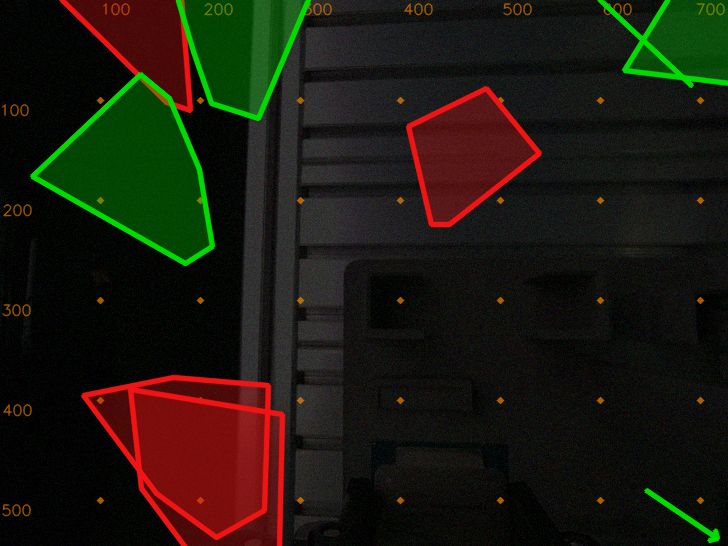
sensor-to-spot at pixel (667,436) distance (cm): 18.2
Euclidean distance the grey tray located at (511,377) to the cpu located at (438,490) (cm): 15.5
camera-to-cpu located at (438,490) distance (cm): 12.4
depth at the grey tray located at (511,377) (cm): 26.4
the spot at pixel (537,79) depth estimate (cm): 28.5
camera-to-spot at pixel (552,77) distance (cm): 28.4
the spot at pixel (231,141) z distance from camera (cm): 117.2
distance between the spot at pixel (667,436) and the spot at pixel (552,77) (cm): 21.8
